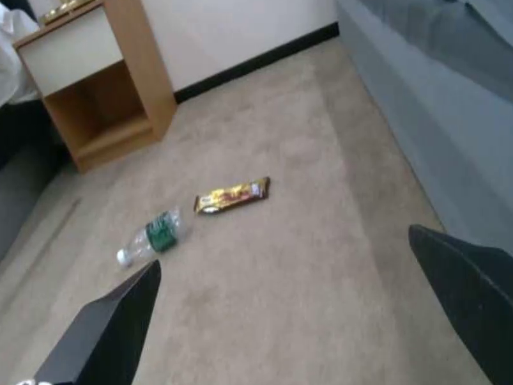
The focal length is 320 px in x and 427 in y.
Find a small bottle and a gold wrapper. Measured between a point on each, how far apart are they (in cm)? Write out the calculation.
Small bottle: at (160, 235), depth ~ 73.8 cm
Gold wrapper: at (220, 199), depth ~ 80.8 cm
Gap in the image plane ~ 14.4 cm
Depth gap = 80.8 - 73.8 = 7.0 cm
Distance = sqrt(gap in the image plane**2 + depth gap**2) = sqrt(14.4**2 + 7.0**2) = 16.0 cm
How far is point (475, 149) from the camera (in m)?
0.30
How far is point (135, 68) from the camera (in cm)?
120.3
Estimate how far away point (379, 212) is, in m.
0.61
